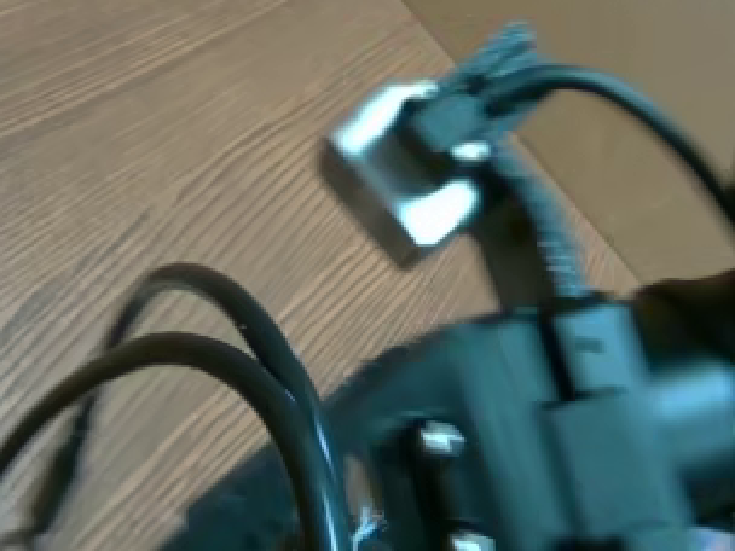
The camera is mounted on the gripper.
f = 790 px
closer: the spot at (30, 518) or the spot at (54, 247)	the spot at (30, 518)
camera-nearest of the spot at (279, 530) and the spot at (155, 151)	the spot at (279, 530)
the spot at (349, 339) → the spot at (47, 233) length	24.1 cm
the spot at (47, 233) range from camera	49.6 cm
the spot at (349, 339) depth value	62.2 cm
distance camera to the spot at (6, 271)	46.6 cm
